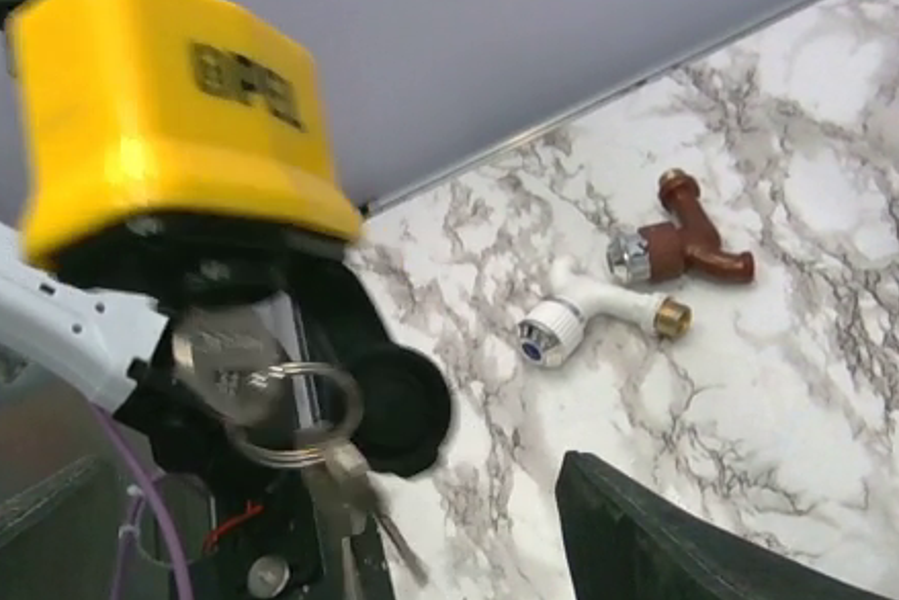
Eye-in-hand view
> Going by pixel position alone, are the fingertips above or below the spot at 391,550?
The fingertips appear above the spot at 391,550 in the image.
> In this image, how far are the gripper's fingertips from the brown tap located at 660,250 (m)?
The brown tap located at 660,250 lies roughly 0.422 meters from the fingertips.
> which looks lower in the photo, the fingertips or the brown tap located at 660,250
In the photo, the fingertips appear lower than the brown tap located at 660,250.
